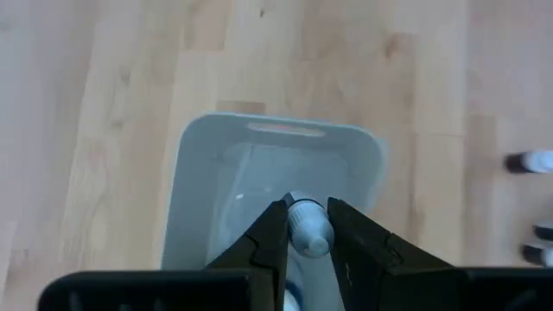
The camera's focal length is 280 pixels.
Need the closer of the grey tray at pixel (199, 173) and the spot at (31, 288) to the camera. The grey tray at pixel (199, 173).
From the grey tray at pixel (199, 173), how far is the spot at (480, 163)? Approximately 0.238 m.
What's the range from the camera to the spot at (435, 212)? Approximately 0.240 m.
Find the depth of the spot at (522, 187). Approximately 0.236 m.
Can you tell how far the spot at (480, 163) is from the camera? Approximately 0.241 m.
Please compute the straight-line distance between the spot at (362, 257) and the spot at (522, 187). Approximately 0.251 m.
What's the camera depth reading for the spot at (362, 257)? Approximately 0.069 m.
